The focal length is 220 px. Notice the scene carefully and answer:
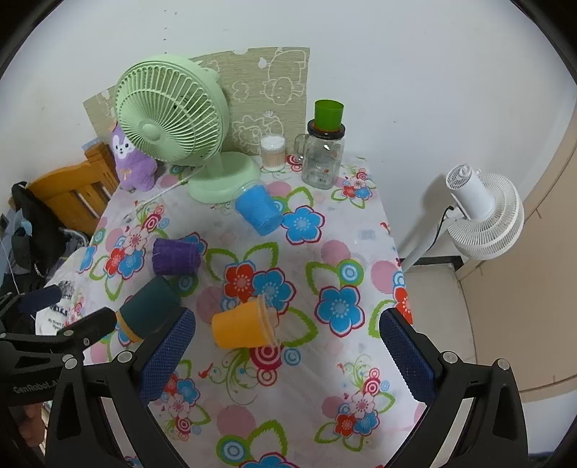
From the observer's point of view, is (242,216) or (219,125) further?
(242,216)

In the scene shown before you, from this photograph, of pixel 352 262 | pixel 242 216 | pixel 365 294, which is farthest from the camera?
pixel 242 216

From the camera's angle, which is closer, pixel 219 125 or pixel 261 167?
pixel 219 125

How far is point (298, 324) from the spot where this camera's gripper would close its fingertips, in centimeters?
20.6

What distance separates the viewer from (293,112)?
0.447m

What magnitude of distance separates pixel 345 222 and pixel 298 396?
319 mm

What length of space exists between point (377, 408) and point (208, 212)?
1.546ft

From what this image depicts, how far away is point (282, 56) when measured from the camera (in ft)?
1.077

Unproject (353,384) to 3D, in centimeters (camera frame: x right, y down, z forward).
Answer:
(9.6, 20.0, 26.6)

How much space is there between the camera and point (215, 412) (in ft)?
0.798

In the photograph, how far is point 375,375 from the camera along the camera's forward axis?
0.271 meters

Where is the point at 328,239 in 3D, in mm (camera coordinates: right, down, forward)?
(76, -12, 399)

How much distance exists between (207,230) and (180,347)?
34.7 centimetres

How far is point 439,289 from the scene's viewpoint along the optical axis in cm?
107.4

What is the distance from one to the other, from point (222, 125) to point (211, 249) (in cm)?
21.7

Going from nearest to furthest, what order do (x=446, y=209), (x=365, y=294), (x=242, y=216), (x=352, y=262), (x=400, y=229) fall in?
(x=365, y=294)
(x=352, y=262)
(x=242, y=216)
(x=446, y=209)
(x=400, y=229)

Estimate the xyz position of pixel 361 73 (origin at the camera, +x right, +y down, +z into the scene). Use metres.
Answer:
(0.161, -0.373, 0.353)

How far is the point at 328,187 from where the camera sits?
0.460 meters

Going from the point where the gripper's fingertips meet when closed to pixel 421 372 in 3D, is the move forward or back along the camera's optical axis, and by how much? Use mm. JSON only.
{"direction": "back", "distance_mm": 67}

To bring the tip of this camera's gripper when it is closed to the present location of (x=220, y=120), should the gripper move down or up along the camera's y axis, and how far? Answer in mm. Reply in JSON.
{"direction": "up", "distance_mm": 212}

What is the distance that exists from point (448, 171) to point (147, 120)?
80.4 cm

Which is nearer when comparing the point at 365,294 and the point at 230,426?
the point at 230,426

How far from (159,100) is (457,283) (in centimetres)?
158.2

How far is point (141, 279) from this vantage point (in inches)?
13.99

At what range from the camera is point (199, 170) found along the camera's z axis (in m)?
0.446

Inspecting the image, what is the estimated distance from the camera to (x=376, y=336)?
0.304 metres

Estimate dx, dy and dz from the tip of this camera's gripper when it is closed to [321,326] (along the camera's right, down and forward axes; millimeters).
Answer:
(51, 85, 187)
